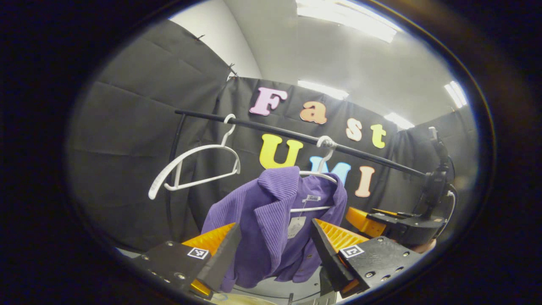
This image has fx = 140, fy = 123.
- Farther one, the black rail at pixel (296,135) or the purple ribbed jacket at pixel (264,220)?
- The black rail
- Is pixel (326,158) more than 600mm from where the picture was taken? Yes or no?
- No
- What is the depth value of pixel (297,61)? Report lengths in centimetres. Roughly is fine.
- 218cm
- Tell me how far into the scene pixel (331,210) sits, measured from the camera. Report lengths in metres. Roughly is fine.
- 0.30m
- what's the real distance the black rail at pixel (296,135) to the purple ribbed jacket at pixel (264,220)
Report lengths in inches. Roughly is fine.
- 9in
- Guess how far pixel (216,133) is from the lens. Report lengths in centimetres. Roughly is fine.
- 105cm
